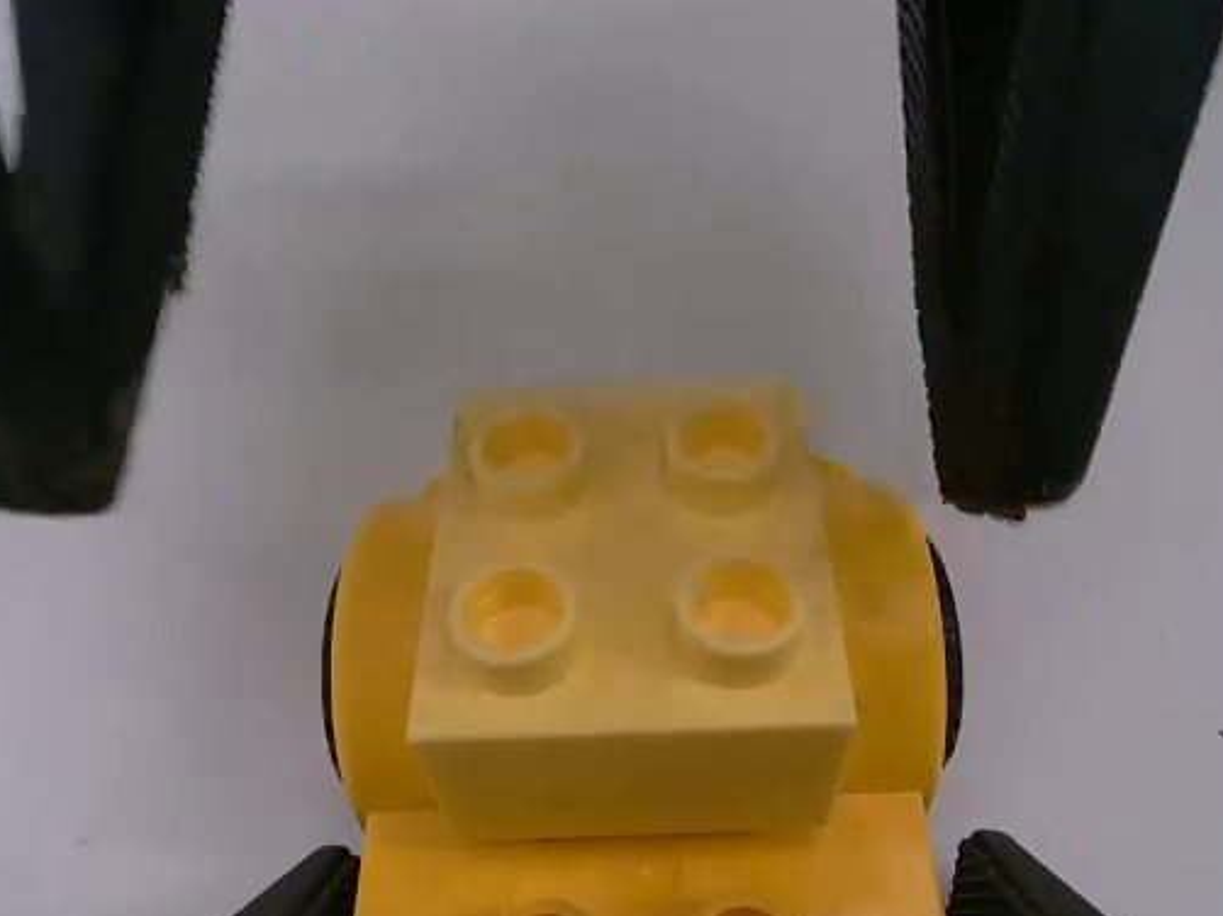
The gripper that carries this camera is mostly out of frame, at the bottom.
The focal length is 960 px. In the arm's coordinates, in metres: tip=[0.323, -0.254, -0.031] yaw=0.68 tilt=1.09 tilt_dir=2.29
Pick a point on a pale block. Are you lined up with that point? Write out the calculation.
Pale block: pixel (634, 775)
Where the gripper would land if it went straight down: (659, 897)
Offset right in the image ≈ 0.001 m
Offset up in the image ≈ 0.000 m
Image right, in the arm's axes = (cos(yaw), sin(yaw)) = (cos(0.68), sin(0.68)) = (0.778, 0.629)
Image up, in the arm's axes = (-sin(yaw), cos(yaw)) = (-0.629, 0.778)
Move = offset right · image right + offset up · image up = 0.001 · (0.778, 0.629) + 0.000 · (-0.629, 0.778) = (0.001, 0.001) m
Goal = tip + move = (0.323, -0.254) + (0.001, 0.001) = (0.324, -0.253) m
Distance to move = √(0.001² + 0.001²) = 0.001 m
Lined up (within 0.02 m)? 0.001 < 0.02, so yes
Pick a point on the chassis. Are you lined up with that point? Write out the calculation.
Chassis: pixel (634, 875)
Where the gripper would land if it went straight down: (659, 897)
Offset right in the image ≈ 0.000 m
Offset up in the image ≈ -0.004 m
Image right, in the arm's axes = (cos(yaw), sin(yaw)) = (cos(0.68), sin(0.68)) = (0.778, 0.629)
Image up, in the arm's axes = (-sin(yaw), cos(yaw)) = (-0.629, 0.778)
Move = offset right · image right + offset up · image up = 0.000 · (0.778, 0.629) + (-0.004) · (-0.629, 0.778) = (0.003, -0.003) m
Goal = tip + move = (0.323, -0.254) + (0.003, -0.003) = (0.326, -0.257) m
Distance to move = √(0.003² + (-0.003)²) = 0.004 m
Lined up (within 0.02 m)? 0.004 < 0.02, so yes
